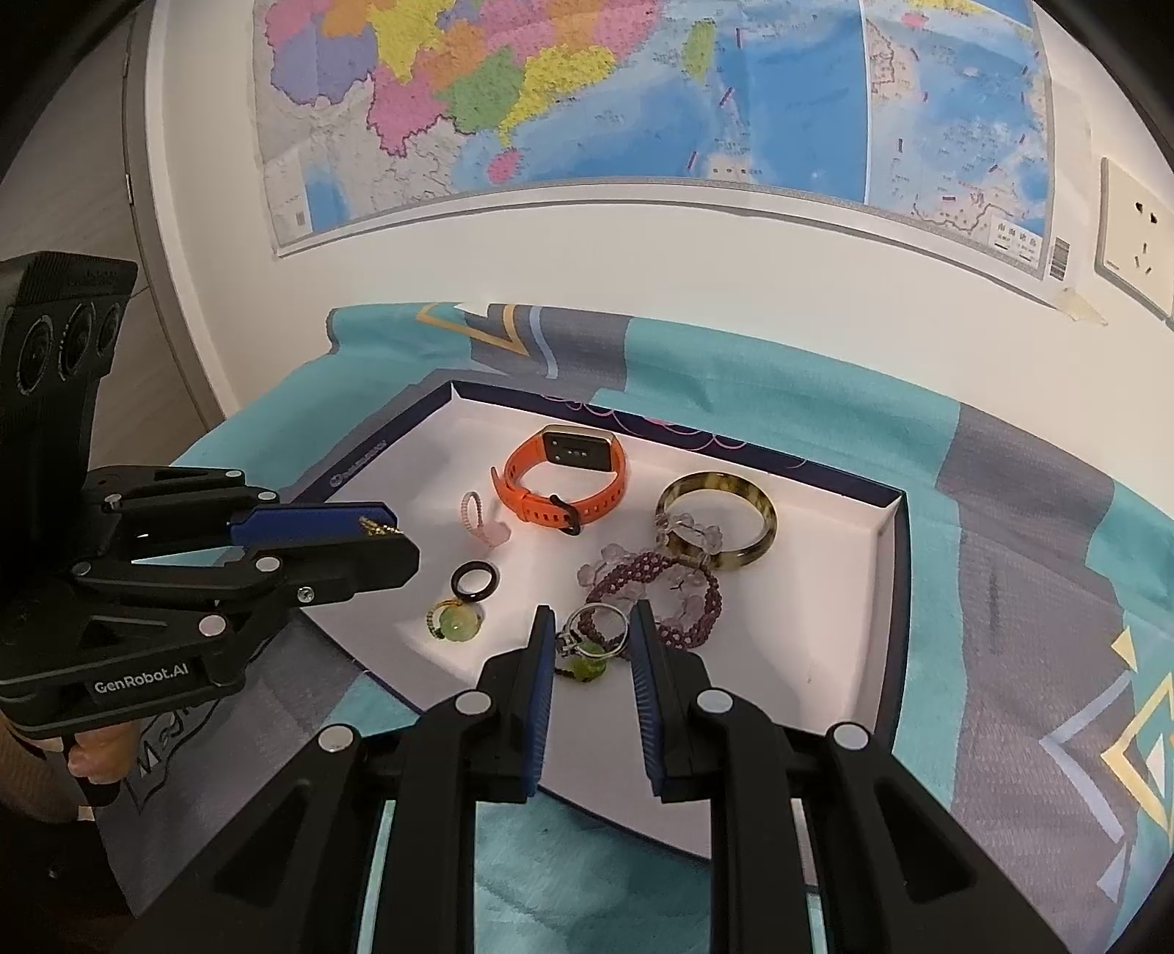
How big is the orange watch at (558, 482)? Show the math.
Physical size ≈ 6.8 cm
Endpoints: (516, 514), (617, 439)
Size in pixels = √((617 - 516)² + (514 - 439)²) = 126 px
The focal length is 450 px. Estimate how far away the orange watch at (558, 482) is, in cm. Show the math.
Depth = focal length × physical size / size in pixels = 450 × 6.8 / 126 = 24.3 cm
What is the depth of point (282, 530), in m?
0.124
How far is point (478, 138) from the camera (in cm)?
27.8
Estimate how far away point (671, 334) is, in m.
0.311
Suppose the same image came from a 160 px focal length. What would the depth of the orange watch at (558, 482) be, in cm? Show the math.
Depth = focal length × physical size / size in pixels = 160 × 6.8 / 126 = 8.6 cm
